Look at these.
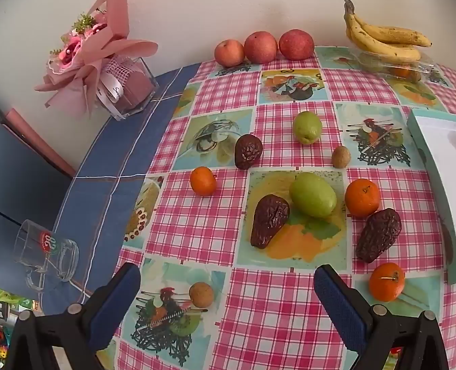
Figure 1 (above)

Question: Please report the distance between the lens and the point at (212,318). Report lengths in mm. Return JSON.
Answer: {"answer_mm": 175}

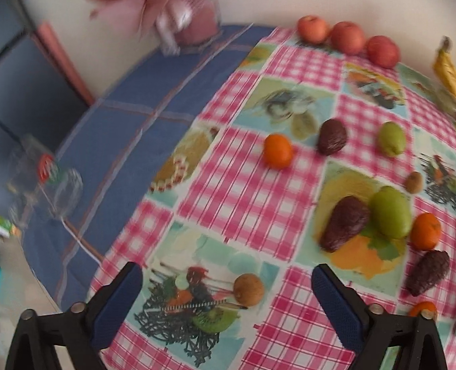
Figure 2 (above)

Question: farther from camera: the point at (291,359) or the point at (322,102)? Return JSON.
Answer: {"answer": "point at (322,102)"}

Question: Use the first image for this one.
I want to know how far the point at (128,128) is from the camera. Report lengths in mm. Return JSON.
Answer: {"answer_mm": 437}

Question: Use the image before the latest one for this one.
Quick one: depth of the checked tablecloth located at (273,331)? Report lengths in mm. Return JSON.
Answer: {"answer_mm": 152}

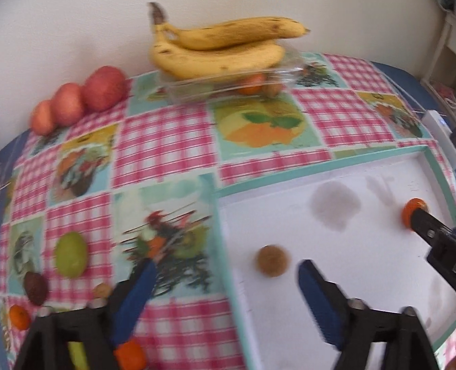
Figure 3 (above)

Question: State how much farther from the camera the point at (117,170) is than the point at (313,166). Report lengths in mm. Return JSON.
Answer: {"answer_mm": 46}

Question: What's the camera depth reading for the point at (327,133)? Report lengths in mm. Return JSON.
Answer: {"answer_mm": 222}

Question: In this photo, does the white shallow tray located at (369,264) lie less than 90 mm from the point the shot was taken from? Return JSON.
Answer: {"answer": false}

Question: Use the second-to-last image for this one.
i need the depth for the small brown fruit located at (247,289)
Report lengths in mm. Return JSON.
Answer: {"answer_mm": 142}

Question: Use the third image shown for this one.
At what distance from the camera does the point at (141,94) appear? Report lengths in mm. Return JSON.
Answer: {"answer_mm": 298}

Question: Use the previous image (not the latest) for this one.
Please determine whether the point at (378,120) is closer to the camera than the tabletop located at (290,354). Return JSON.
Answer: {"answer": false}

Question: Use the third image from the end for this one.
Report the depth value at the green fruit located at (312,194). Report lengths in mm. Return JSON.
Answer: {"answer_mm": 183}

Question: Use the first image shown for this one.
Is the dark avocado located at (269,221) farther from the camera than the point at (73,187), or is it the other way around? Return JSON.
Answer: {"answer": "point at (73,187)"}

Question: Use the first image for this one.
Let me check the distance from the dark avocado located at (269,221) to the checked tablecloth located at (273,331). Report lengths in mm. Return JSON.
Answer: {"answer_mm": 105}

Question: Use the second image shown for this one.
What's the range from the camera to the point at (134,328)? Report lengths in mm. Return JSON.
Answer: {"answer_mm": 146}

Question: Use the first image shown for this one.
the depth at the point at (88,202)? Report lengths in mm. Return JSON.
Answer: {"answer_mm": 347}

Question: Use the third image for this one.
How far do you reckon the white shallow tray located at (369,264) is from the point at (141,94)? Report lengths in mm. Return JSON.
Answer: {"answer_mm": 381}

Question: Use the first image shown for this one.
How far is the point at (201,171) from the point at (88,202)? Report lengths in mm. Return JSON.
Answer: {"answer_mm": 272}

